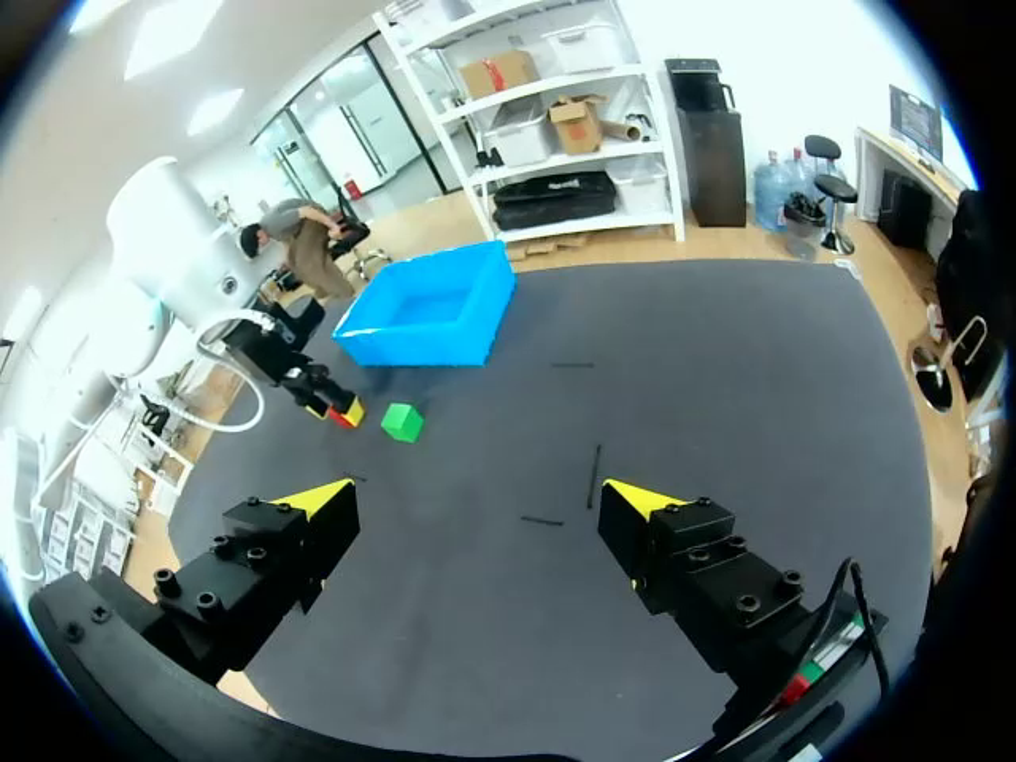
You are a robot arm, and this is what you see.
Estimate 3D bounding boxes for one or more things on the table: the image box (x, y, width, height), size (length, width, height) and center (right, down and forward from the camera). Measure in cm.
- green cube: [381, 403, 43, 40]; [3.5, 3.3, 2.8]; [-11.2, 5.0, 35.3] cm

